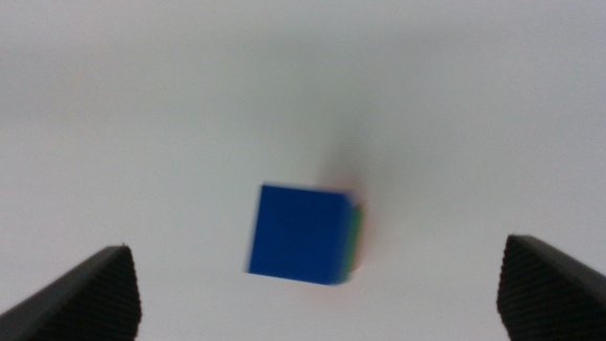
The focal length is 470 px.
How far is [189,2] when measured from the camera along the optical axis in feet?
1.493

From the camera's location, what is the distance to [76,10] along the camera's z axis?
1.541 feet

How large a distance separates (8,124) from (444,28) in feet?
1.370

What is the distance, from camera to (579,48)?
0.393 m

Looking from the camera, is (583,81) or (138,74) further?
(138,74)

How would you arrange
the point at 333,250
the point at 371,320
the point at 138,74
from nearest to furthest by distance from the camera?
the point at 333,250 → the point at 371,320 → the point at 138,74

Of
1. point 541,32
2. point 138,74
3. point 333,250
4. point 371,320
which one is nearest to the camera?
point 333,250

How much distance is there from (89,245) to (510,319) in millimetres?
388

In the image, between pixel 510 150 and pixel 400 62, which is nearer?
pixel 510 150

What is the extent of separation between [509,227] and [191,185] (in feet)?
0.869

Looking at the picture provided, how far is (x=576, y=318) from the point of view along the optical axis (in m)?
0.089

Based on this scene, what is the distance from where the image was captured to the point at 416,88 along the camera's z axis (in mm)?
406

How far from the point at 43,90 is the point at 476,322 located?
17.32 inches

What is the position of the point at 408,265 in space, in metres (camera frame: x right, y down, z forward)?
(0.083, 0.075, 0.376)

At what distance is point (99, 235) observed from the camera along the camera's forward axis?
418 mm

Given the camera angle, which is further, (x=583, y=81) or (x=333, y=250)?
(x=583, y=81)

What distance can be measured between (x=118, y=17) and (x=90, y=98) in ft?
0.283

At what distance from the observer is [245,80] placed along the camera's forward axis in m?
0.430

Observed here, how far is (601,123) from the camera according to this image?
1.243 feet

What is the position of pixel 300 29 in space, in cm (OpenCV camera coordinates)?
(-0.2, -13.0, 43.6)

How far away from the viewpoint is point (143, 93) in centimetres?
44.0

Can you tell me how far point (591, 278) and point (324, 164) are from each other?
313 millimetres

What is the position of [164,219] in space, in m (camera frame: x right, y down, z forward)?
(-0.122, 0.043, 0.412)
